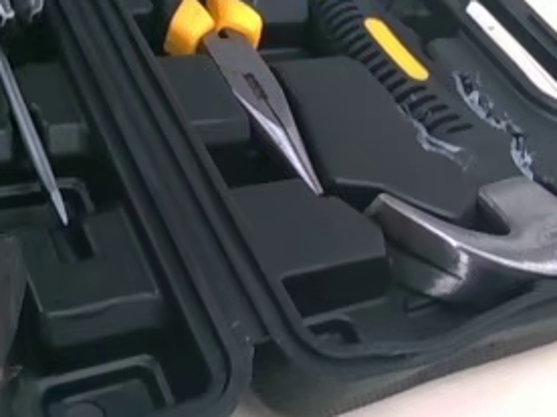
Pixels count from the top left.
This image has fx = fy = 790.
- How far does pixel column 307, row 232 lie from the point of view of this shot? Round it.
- ~21 cm
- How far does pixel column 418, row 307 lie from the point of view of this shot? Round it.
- ~22 cm
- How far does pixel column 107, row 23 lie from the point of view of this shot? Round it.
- ~24 cm
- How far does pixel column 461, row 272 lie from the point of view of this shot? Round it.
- ~22 cm
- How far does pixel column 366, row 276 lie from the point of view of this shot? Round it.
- ~21 cm
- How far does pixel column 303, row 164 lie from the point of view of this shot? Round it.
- ~23 cm
